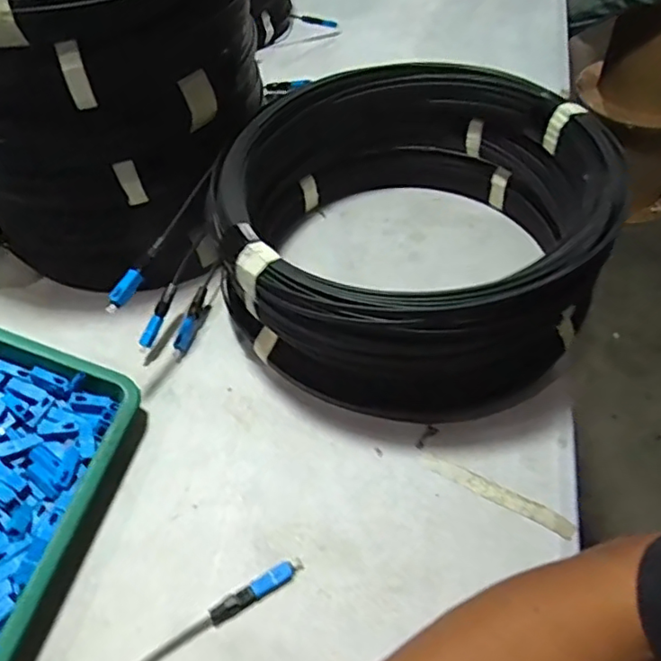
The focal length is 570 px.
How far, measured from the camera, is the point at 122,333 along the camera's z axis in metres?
0.477

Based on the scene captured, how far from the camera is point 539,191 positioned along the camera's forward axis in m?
0.476

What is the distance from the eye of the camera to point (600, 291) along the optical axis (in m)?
1.375

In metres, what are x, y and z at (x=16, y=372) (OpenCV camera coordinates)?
(-0.220, 0.030, 0.402)

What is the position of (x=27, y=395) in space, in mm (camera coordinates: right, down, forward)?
(-211, 45, 399)

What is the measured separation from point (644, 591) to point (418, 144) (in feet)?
1.364

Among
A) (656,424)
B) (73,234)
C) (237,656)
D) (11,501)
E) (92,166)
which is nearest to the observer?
(237,656)

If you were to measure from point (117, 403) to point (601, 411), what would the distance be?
42.68 inches

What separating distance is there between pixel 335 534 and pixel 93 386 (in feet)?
0.645

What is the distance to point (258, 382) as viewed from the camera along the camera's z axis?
44.0cm

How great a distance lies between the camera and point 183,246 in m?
0.494

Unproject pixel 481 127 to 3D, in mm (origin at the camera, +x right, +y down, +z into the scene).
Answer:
(129, -174, 490)

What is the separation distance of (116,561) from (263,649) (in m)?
0.110

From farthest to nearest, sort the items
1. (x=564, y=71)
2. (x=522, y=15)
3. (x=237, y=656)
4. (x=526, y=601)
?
(x=522, y=15) > (x=564, y=71) > (x=237, y=656) > (x=526, y=601)

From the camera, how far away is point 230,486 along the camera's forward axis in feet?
1.280

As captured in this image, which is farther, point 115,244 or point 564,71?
point 564,71

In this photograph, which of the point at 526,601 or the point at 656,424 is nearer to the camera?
the point at 526,601

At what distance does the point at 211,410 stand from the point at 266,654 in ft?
0.558

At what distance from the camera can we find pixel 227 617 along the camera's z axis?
13.14 inches

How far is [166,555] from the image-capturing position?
1.188ft

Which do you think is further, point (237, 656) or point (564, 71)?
point (564, 71)

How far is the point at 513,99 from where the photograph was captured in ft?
1.474

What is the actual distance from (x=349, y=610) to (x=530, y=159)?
367 millimetres
